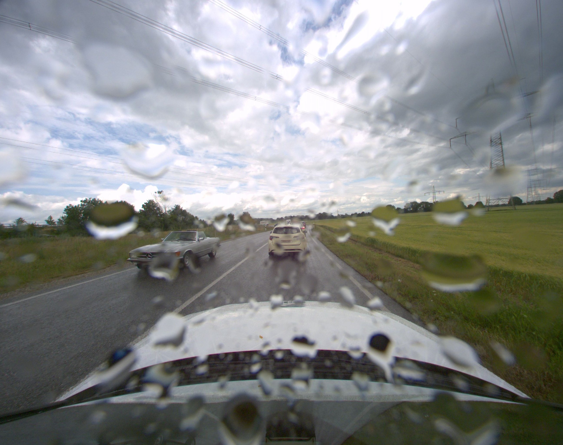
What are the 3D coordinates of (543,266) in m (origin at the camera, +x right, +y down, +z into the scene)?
(8.77, 1.50, 7.14)

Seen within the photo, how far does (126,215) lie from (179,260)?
254 ft

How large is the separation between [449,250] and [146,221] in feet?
269

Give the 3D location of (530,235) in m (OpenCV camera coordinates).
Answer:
(18.06, 1.01, 15.51)

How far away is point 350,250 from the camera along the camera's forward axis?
10468 millimetres

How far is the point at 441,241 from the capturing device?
1396cm

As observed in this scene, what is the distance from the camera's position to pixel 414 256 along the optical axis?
10.9 meters

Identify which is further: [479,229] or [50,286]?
[479,229]

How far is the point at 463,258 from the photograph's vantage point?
25.9 ft

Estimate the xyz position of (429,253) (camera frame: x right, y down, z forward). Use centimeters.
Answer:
(669, 149, 981)

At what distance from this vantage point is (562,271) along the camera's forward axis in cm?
633

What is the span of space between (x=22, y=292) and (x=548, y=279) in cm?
1284

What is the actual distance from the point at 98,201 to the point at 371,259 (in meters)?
83.1

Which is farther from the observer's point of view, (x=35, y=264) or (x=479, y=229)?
(x=479, y=229)

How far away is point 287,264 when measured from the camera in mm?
8316

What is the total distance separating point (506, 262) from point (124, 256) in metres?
17.2

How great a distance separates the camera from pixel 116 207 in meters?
67.9

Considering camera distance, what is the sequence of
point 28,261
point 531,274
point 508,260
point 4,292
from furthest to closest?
point 28,261
point 508,260
point 531,274
point 4,292

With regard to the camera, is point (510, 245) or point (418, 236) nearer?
point (510, 245)

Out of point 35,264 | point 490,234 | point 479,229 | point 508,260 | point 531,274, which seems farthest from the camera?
point 479,229

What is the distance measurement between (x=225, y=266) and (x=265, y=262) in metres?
1.78

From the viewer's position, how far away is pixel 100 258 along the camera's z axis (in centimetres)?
1108

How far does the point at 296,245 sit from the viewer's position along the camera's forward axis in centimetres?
880
